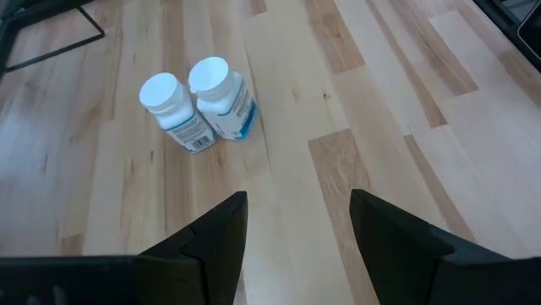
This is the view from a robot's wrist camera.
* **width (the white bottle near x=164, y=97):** 1.5 in
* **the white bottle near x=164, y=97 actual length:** 3.5 in
